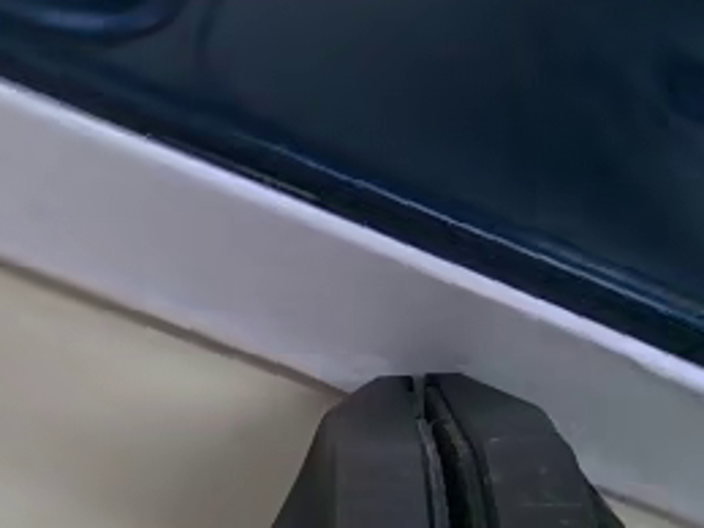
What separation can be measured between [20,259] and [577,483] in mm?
57

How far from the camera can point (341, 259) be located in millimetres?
92

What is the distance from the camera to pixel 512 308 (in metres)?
0.093

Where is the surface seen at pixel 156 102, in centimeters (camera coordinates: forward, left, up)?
(9.1, 1.7, 1.4)

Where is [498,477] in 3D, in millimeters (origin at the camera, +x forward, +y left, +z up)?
(72, -10, -14)

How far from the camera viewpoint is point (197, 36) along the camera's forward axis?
0.097m

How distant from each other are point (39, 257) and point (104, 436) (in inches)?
0.71

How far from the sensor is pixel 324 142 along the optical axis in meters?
0.094

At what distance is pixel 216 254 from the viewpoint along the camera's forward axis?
95 millimetres

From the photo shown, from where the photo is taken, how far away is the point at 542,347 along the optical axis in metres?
0.095

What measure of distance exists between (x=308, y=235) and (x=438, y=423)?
2.1 centimetres

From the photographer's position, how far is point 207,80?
0.307ft

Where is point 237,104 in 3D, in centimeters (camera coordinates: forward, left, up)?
(9.3, 1.0, 1.4)

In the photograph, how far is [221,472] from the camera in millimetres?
101

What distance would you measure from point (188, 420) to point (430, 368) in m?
0.024

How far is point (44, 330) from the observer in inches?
4.05
